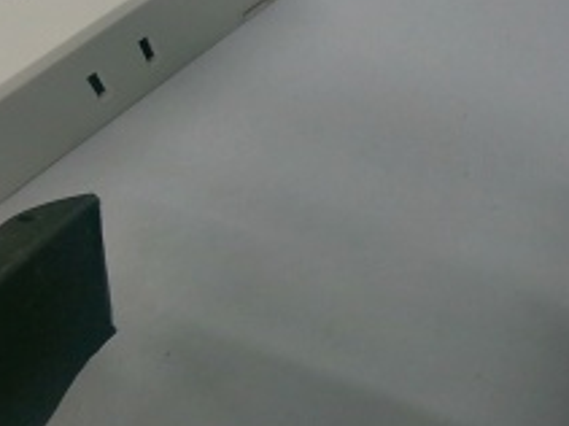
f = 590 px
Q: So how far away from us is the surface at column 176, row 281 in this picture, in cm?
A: Around 11.6 cm.
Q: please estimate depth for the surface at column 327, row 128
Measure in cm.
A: It's roughly 12.6 cm from the lens.
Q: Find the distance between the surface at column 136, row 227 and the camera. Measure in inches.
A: Roughly 4.8 in.
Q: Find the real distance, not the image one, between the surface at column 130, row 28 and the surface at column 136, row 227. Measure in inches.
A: 1.6 in or so.
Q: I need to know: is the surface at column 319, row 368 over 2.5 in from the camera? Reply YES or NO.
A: YES
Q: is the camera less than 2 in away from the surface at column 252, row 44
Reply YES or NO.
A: NO
